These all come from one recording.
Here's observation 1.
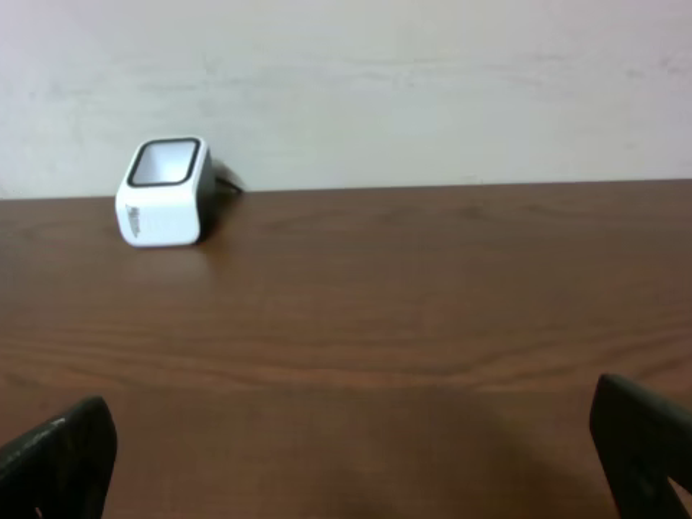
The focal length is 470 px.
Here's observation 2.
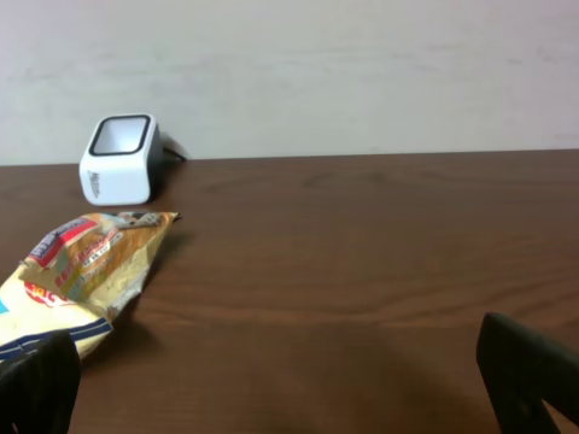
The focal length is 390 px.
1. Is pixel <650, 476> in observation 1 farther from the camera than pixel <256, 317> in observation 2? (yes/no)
no
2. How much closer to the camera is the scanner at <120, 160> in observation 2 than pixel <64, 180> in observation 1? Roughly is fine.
166 millimetres
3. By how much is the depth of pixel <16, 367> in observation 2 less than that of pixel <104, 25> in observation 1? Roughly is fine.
465 millimetres
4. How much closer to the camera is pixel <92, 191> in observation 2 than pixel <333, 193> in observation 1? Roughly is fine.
115 millimetres
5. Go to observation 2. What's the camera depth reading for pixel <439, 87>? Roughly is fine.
564 millimetres
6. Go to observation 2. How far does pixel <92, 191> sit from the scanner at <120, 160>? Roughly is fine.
58 millimetres
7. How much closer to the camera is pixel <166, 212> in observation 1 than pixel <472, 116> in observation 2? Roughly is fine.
93 millimetres
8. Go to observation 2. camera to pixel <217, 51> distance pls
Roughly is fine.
542 millimetres
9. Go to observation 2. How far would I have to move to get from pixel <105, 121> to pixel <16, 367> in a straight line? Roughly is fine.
532 millimetres
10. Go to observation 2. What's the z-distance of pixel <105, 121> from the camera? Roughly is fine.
534 millimetres
